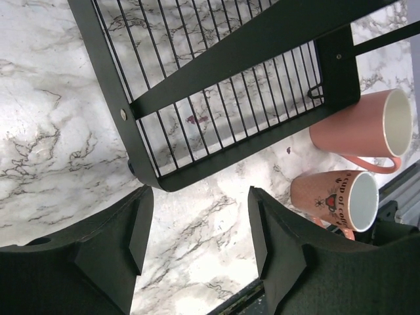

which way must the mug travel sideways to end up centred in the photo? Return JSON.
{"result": "left"}
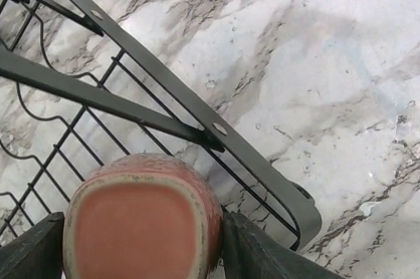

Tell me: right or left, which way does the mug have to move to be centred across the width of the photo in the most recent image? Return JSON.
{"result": "right"}
